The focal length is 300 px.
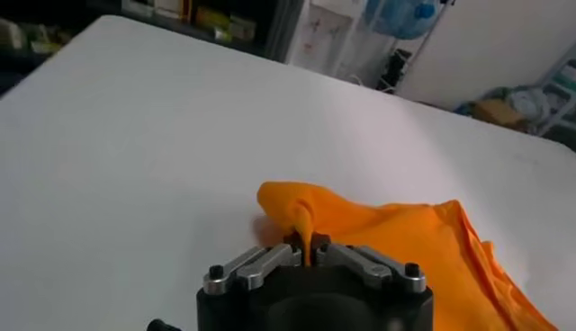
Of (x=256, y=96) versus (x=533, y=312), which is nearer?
(x=533, y=312)

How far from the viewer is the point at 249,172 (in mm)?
326

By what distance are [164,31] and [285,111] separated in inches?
10.78

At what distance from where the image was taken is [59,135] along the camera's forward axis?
0.275m

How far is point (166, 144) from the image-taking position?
315mm

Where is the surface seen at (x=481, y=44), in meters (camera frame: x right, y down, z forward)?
(1.306, -0.851, 1.991)

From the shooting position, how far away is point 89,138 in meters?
0.284

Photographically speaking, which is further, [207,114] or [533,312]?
[207,114]

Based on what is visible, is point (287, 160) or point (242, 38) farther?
point (242, 38)

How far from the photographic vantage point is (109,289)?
194mm

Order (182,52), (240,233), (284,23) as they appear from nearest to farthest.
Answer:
1. (240,233)
2. (182,52)
3. (284,23)

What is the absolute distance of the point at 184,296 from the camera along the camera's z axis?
20.7 centimetres

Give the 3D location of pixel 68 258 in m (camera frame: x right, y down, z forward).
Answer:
(-0.149, 0.060, 0.199)

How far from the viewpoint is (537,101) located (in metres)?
2.153

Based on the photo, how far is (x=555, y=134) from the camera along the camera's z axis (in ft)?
7.448

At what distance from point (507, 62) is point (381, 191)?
7.847 ft

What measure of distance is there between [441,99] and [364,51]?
79.1 cm

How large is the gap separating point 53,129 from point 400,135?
49.0cm

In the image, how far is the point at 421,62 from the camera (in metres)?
2.021

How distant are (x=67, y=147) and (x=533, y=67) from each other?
2.858m

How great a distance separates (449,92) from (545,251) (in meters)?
2.118

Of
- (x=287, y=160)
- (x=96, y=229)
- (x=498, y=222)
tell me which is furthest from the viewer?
(x=498, y=222)

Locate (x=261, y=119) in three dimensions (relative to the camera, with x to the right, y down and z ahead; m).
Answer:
(-0.037, -0.071, 0.416)
